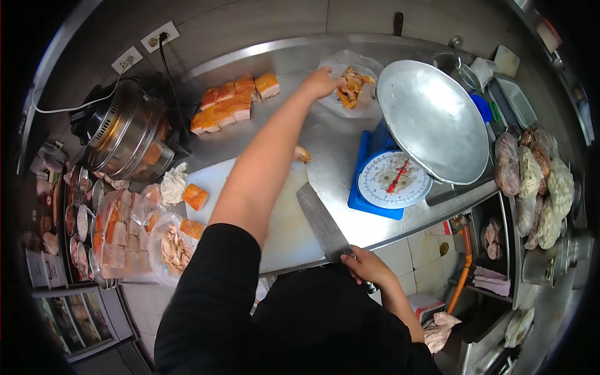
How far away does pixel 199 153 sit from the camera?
61.4 cm

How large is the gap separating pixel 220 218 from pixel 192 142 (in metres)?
0.53

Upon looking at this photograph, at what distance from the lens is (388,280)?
1.137ft

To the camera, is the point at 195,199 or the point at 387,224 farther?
the point at 387,224

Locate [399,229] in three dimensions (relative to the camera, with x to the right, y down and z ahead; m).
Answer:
(0.287, 0.125, 0.543)

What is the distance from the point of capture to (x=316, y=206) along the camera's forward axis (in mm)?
484

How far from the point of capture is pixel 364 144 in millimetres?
581

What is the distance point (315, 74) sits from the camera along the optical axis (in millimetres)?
366

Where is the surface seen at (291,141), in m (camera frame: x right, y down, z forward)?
(-0.026, -0.079, 0.305)

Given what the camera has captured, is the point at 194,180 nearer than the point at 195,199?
No

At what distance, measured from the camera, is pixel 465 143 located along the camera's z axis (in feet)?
1.00

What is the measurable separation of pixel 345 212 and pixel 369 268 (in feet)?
0.71

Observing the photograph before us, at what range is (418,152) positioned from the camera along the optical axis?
11.96 inches

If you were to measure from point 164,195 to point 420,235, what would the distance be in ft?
5.83

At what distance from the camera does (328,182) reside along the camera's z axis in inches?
22.39

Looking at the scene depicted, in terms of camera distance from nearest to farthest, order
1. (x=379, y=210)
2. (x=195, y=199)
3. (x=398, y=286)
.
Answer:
(x=398, y=286) < (x=195, y=199) < (x=379, y=210)

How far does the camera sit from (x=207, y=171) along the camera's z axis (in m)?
0.57

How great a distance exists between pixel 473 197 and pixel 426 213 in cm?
29.8

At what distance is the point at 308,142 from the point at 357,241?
34.2cm

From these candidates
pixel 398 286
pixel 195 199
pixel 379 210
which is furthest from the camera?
pixel 379 210

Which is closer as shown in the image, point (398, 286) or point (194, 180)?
point (398, 286)

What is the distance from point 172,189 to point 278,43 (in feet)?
2.00

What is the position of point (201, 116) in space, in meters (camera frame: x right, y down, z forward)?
(-0.372, -0.258, 0.567)
